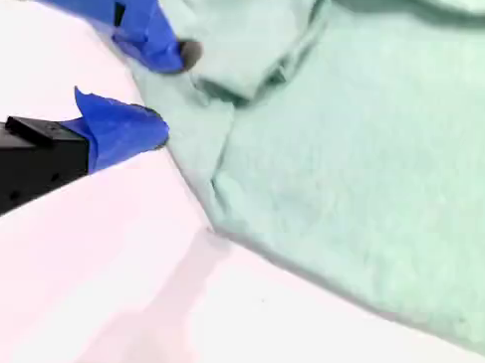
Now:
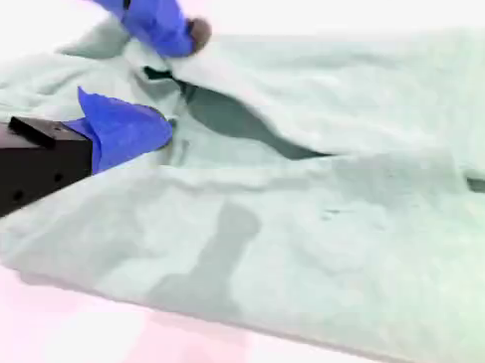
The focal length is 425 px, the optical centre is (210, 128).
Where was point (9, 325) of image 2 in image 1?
[83, 204]
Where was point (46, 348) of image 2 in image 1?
[120, 224]
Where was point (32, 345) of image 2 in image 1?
[105, 221]
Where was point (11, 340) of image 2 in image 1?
[82, 216]
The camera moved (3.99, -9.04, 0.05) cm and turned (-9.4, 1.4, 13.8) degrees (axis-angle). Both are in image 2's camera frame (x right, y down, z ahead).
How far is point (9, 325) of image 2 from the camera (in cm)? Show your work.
In image 1: (83, 204)
Lens distortion: too large to triangulate
Estimated depth ≈ 22.7 cm
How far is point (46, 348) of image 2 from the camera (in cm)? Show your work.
In image 1: (120, 224)
Lens distortion: too large to triangulate
Estimated depth ≈ 21.1 cm
